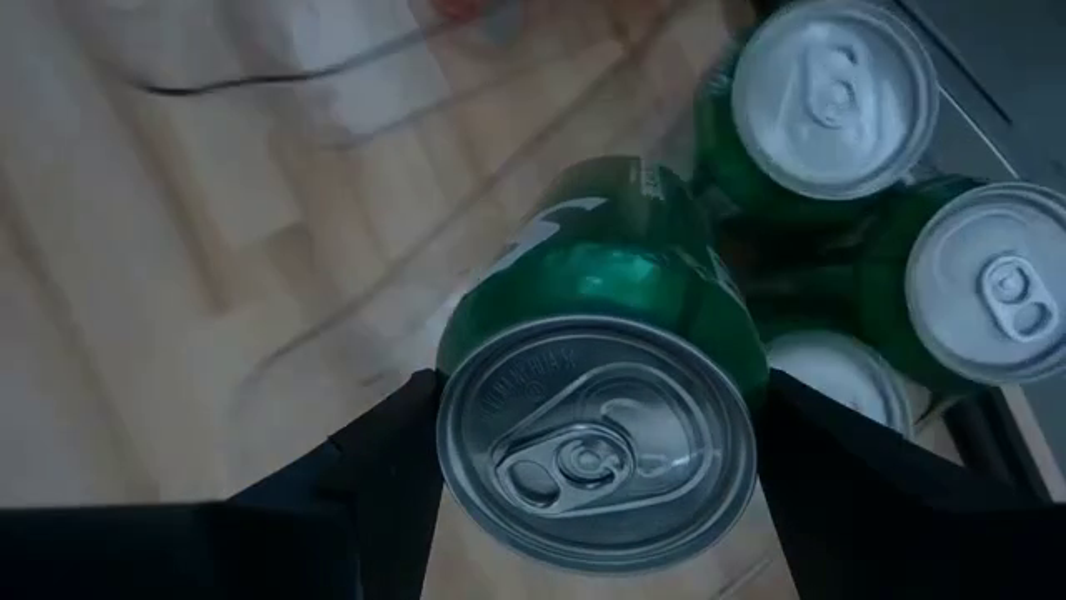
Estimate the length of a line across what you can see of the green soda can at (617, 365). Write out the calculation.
True size: about 5.8 cm
Edge pixels: (438, 365), (767, 365)
Apparent size = 767 - 438 = 329 px
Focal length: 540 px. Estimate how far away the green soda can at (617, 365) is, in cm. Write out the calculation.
Depth = focal length * true size / apparent size = 540 * 5.8 / 329 = 9.5 cm
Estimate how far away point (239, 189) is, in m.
0.283
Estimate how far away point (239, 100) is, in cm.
28.3
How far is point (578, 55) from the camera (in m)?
0.278
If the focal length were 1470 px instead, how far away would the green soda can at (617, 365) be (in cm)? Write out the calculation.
Depth = focal length * true size / apparent size = 1470 * 5.8 / 329 = 25.9 cm
